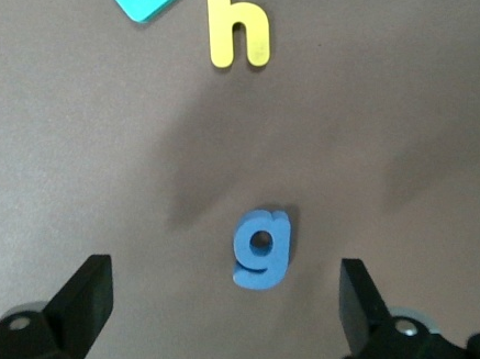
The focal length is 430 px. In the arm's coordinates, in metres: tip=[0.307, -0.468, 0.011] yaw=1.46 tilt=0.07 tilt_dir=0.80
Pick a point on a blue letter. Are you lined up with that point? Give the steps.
Blue letter: pixel (263, 265)
Going straight down, the gripper lands at: (226, 258)
Gap right in the picture ~ 0.016 m
Gap up in the picture ~ 0.000 m
Picture right, in the arm's axes = (cos(yaw), sin(yaw)) = (cos(1.46), sin(1.46)) = (0.111, 0.994)
Picture up, in the arm's axes = (-sin(yaw), cos(yaw)) = (-0.994, 0.111)
Move = gap right * picture right + gap up * picture up = 0.016 * (0.111, 0.994) + 0.000 * (-0.994, 0.111) = (0.002, 0.016) m
Goal = tip + move = (0.307, -0.468) + (0.002, 0.016) = (0.309, -0.452) m
Length of the move = sqrt(0.002**2 + 0.016**2) = 0.016 m
Lined up (within 0.02 m)? 0.016 < 0.02, so yes
